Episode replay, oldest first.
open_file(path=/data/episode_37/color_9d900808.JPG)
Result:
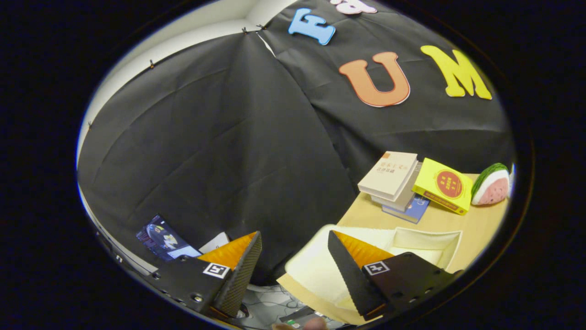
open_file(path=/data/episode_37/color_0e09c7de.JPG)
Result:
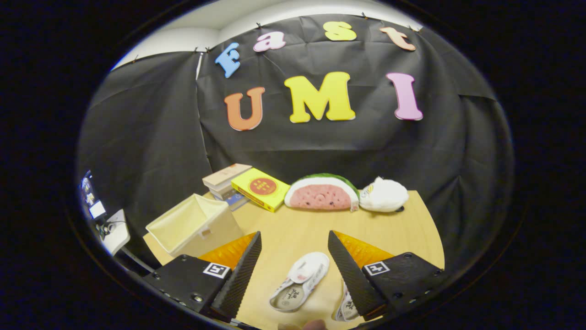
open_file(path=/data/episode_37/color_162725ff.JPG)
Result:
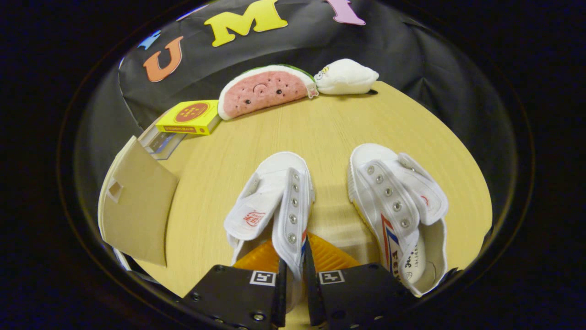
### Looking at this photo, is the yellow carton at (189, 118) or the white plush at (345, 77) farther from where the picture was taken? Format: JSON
{"value": "yellow carton"}

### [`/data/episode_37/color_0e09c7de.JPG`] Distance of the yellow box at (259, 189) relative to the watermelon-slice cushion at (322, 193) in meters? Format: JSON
{"value_m": 0.276}

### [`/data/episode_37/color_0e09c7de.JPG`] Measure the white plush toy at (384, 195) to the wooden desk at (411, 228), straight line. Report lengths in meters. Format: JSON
{"value_m": 0.190}

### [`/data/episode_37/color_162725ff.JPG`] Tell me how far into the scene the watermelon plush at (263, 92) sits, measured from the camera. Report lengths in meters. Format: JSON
{"value_m": 0.339}

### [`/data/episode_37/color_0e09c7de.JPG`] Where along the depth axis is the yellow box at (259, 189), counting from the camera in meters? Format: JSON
{"value_m": 0.635}

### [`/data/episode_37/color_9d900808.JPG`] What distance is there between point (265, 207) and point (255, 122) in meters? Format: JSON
{"value_m": 0.541}

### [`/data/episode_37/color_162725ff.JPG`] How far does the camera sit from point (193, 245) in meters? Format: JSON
{"value_m": 0.158}

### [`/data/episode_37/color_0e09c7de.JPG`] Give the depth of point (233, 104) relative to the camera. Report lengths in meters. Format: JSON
{"value_m": 0.843}

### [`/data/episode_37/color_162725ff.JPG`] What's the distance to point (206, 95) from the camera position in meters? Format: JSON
{"value_m": 0.539}

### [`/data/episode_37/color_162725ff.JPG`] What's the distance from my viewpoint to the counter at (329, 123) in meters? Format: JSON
{"value_m": 0.296}

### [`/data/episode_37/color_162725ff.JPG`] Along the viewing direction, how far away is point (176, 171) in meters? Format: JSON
{"value_m": 0.307}

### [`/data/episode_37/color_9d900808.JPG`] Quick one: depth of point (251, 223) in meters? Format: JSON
{"value_m": 0.780}

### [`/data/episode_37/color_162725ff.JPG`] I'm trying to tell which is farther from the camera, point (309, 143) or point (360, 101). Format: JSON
{"value": "point (360, 101)"}

